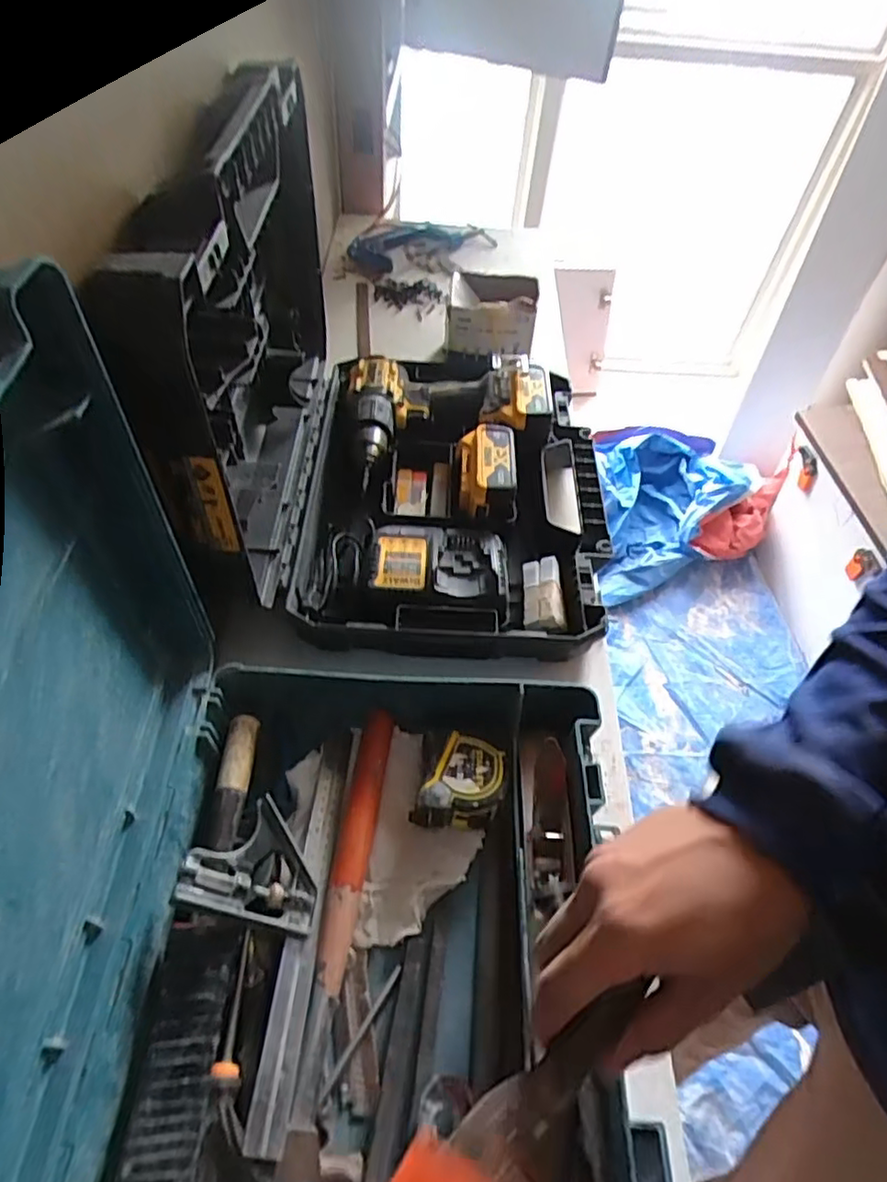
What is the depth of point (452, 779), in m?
0.525
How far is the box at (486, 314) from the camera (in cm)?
92.0
